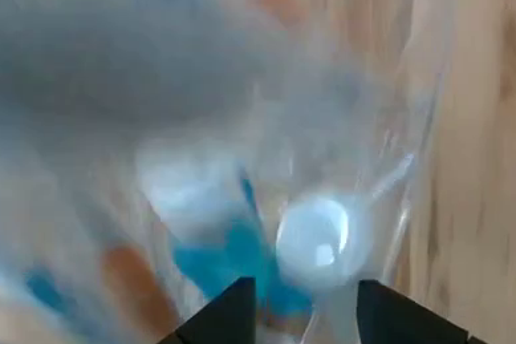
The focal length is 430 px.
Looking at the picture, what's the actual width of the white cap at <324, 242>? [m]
0.044
